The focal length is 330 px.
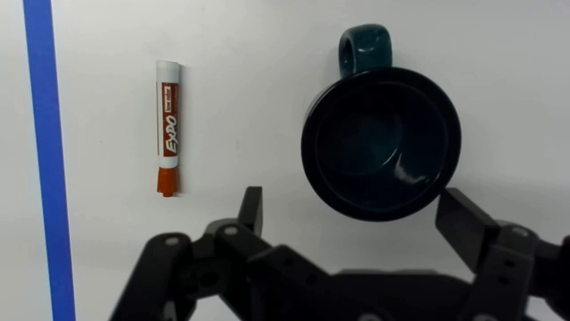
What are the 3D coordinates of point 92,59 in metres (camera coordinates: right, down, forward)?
(-0.170, -0.090, 0.286)

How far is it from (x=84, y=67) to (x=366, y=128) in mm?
251

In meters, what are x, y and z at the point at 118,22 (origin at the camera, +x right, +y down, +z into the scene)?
(-0.144, -0.119, 0.280)

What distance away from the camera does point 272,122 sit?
30.0 centimetres

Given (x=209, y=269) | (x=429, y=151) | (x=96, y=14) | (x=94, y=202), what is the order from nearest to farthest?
1. (x=209, y=269)
2. (x=429, y=151)
3. (x=96, y=14)
4. (x=94, y=202)

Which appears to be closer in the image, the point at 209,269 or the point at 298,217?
the point at 209,269

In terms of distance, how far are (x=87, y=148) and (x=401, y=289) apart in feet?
1.016

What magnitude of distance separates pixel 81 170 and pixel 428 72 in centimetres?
33.3

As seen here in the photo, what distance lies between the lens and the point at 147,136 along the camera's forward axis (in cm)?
30.2

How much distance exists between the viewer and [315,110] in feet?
0.671

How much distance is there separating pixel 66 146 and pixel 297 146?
21.5 centimetres

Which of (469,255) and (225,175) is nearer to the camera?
(469,255)

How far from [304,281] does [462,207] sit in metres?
0.087

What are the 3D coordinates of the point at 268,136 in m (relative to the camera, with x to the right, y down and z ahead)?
(-0.017, -0.023, 0.303)

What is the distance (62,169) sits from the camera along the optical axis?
31.0 centimetres

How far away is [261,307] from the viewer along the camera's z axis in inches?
3.90

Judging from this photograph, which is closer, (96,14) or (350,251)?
(96,14)

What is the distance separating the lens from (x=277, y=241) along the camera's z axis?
1.074 ft

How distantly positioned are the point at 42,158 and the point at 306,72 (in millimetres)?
258

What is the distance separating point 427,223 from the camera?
1.060 feet

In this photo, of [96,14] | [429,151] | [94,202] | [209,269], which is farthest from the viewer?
[94,202]

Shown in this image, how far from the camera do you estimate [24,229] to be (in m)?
0.325

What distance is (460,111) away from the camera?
0.298 meters
